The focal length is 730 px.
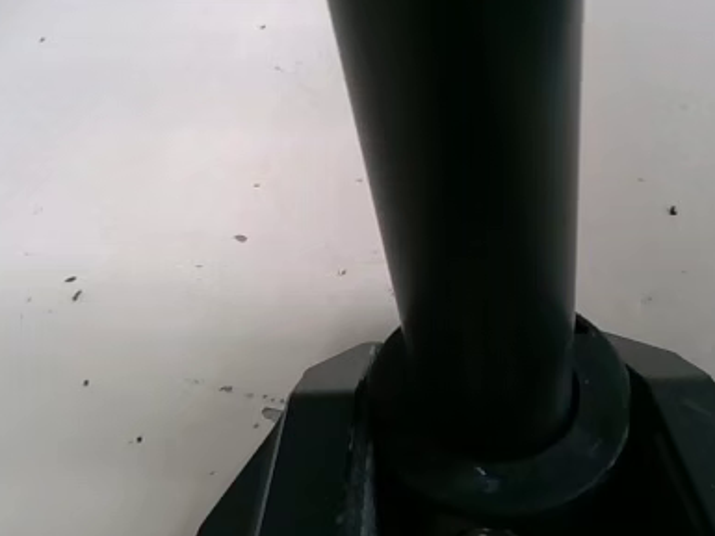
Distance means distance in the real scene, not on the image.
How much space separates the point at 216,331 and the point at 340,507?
0.203 ft

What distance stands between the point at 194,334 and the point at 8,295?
3.6 centimetres

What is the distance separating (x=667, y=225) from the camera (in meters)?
0.125

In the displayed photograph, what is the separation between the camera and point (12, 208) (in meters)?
0.145

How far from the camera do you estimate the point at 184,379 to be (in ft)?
0.369

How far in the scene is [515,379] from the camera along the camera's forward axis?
6.4 cm

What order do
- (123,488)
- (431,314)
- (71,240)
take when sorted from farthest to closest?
(71,240) → (123,488) → (431,314)

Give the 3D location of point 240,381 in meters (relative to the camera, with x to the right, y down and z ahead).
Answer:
(-0.017, 0.017, 0.111)

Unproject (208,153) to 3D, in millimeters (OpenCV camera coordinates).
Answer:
(-29, -23, 148)

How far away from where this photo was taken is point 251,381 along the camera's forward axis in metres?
0.111

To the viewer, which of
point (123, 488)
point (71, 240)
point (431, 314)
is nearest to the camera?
point (431, 314)

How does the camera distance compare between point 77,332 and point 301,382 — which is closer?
point 301,382

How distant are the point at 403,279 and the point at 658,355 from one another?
0.034 meters

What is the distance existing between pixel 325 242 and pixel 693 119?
0.079 m

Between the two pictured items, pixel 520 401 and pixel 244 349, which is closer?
pixel 520 401

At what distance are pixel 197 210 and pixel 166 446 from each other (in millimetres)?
48

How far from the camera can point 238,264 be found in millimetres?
127

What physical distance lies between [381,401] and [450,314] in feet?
0.056

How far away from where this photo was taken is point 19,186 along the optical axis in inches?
5.89

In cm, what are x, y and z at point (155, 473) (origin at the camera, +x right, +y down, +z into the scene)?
(-2.8, 2.8, 10.2)

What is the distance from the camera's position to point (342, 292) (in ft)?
0.393

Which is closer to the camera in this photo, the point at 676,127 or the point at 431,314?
the point at 431,314

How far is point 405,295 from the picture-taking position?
65 mm
